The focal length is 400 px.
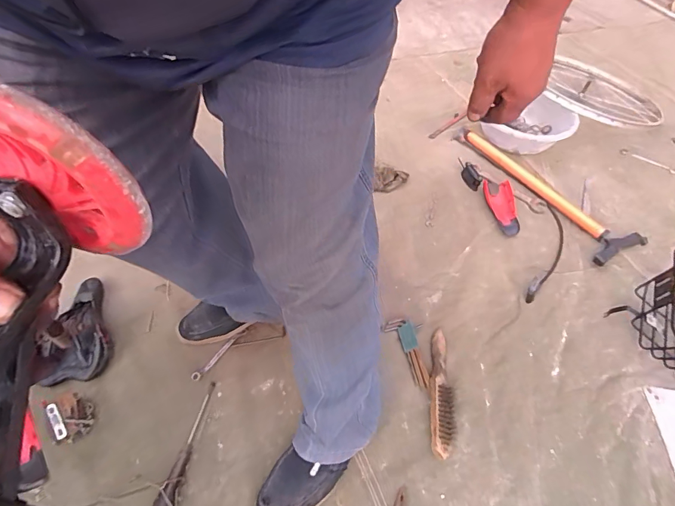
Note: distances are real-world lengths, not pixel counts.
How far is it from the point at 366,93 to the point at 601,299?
2.863 feet

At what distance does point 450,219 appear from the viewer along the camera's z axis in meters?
1.100

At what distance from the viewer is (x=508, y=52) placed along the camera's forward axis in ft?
1.190

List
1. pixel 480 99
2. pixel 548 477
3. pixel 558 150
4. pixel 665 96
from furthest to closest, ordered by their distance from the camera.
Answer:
pixel 665 96, pixel 558 150, pixel 548 477, pixel 480 99

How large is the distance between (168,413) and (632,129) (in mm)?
1682

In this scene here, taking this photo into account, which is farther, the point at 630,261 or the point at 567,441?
the point at 630,261

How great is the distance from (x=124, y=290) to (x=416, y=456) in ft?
2.220

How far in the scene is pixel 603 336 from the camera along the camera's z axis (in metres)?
0.857

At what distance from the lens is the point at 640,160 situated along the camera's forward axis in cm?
124.2

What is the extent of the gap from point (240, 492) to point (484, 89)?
73.3cm

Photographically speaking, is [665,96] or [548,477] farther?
[665,96]

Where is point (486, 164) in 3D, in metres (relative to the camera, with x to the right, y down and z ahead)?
(0.485, -0.285, 1.237)

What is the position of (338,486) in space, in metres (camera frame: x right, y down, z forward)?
(0.005, 0.410, 0.702)

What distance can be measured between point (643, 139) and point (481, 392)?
1.202m

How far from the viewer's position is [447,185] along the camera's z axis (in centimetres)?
118.4

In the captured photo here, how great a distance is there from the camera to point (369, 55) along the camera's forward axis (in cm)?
35.3

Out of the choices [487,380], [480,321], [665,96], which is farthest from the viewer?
[665,96]

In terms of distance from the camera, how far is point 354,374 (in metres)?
0.580

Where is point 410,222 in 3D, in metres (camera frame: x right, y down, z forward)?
(0.211, -0.088, 1.114)

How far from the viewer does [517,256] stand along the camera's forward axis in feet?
3.288

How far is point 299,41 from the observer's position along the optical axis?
12.54 inches

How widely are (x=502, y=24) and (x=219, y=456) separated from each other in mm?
785

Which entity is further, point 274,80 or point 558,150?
point 558,150
